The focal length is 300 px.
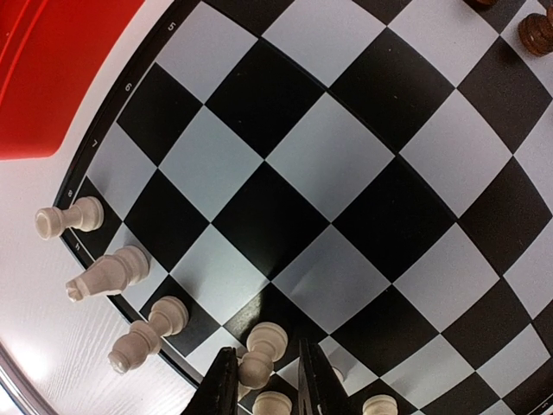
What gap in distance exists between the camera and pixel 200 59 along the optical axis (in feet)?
0.34

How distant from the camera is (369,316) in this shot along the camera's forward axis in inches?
4.01

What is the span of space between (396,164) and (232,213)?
0.06 meters

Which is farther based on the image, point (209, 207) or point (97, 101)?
point (97, 101)

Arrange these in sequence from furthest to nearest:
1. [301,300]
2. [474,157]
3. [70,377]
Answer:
1. [70,377]
2. [301,300]
3. [474,157]

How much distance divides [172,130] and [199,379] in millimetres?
117

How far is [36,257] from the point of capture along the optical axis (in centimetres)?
16.9

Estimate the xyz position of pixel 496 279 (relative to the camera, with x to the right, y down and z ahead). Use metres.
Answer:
(0.085, 0.027, 0.088)

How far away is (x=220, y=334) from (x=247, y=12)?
130 mm

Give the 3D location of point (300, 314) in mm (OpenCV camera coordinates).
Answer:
(11, 41, 108)

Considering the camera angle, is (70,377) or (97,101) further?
(70,377)

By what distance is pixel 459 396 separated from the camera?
9.8 centimetres

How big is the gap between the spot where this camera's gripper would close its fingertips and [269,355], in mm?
5

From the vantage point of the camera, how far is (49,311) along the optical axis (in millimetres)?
177

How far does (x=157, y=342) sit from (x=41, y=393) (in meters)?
0.30

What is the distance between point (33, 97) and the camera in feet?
0.35

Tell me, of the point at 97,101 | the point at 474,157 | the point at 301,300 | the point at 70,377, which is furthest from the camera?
the point at 70,377

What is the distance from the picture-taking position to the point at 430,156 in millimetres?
88

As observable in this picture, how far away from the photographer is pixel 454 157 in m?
0.09

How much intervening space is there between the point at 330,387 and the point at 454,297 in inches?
2.40

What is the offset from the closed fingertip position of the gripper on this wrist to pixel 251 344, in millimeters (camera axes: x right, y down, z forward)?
(-7, 0, 12)

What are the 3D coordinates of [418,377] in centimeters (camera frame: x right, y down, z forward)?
(6.3, 7.2, 10.1)

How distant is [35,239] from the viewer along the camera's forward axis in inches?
6.52

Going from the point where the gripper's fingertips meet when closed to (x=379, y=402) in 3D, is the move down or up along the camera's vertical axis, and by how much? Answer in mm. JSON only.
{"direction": "down", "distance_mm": 31}

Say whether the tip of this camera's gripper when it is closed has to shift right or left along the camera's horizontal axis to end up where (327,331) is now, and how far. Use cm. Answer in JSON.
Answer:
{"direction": "right", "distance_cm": 2.3}

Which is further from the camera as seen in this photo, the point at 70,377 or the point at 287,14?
the point at 70,377
